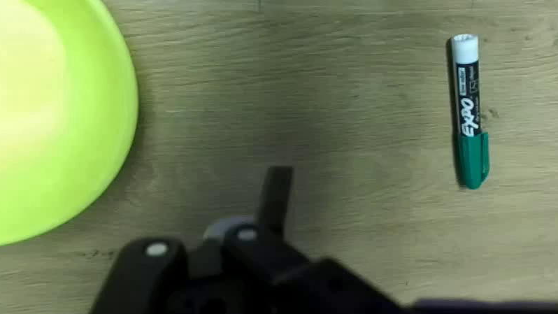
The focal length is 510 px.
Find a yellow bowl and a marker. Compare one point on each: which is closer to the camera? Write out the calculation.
Yellow bowl: at (4, 82), depth ≈ 30.9 cm
Marker: at (474, 166), depth ≈ 39.1 cm
Depths: 30.9 < 39.1
Answer: yellow bowl
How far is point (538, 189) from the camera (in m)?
0.446
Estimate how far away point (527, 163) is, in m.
0.432
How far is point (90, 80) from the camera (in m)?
0.292
